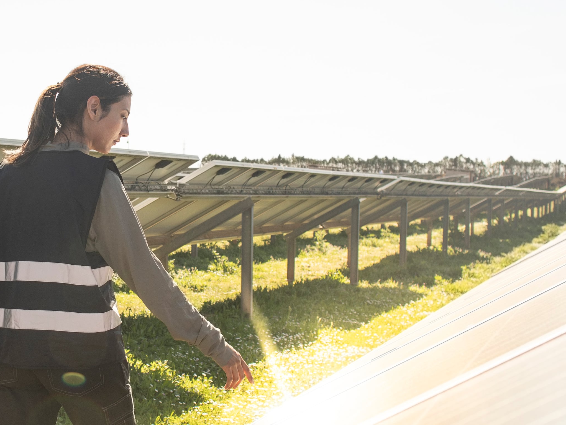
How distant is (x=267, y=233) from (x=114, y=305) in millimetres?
12772

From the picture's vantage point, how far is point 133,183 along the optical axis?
29.7ft

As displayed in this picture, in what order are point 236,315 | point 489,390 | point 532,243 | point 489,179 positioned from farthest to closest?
point 489,179 → point 532,243 → point 236,315 → point 489,390

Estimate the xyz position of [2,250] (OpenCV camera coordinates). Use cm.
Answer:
(-103, 14, 247)

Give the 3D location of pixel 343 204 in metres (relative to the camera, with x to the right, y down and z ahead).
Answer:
(1.32, -0.17, 16.29)

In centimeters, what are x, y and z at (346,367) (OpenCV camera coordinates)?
(38, 95, 437)

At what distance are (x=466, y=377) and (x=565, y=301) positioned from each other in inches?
44.7

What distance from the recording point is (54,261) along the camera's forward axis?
2424mm

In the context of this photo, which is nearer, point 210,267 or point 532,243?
point 210,267

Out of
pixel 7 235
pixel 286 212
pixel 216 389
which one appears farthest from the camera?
pixel 286 212

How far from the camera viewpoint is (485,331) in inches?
112

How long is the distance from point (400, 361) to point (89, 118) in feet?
5.58

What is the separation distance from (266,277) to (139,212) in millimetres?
7876

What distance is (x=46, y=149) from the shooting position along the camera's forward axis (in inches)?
99.8

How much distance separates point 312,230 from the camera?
62.6 feet

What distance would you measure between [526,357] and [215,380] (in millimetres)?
6373

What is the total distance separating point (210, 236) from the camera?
13.1 metres

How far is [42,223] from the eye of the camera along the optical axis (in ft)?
7.96

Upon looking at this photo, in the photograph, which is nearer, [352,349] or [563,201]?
[352,349]

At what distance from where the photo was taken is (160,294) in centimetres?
250

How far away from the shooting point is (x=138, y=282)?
248cm

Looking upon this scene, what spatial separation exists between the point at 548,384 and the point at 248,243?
10326 millimetres

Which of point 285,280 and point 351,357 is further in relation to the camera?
point 285,280
